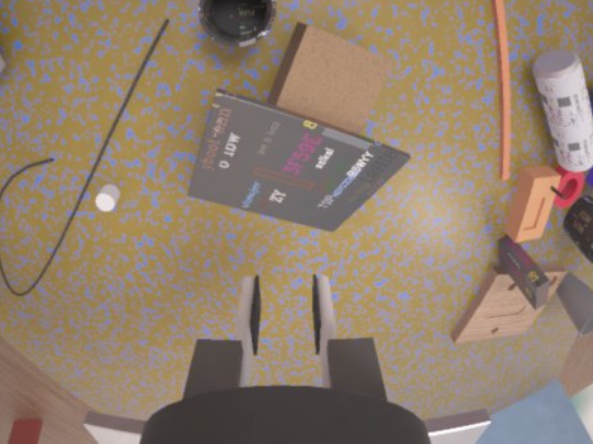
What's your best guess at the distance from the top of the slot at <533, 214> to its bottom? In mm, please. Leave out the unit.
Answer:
5
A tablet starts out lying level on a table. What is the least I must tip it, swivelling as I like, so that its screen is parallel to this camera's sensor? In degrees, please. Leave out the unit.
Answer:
35
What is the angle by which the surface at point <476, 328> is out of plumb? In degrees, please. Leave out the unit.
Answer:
90
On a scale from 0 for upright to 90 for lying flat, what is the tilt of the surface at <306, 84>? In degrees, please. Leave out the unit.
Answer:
90
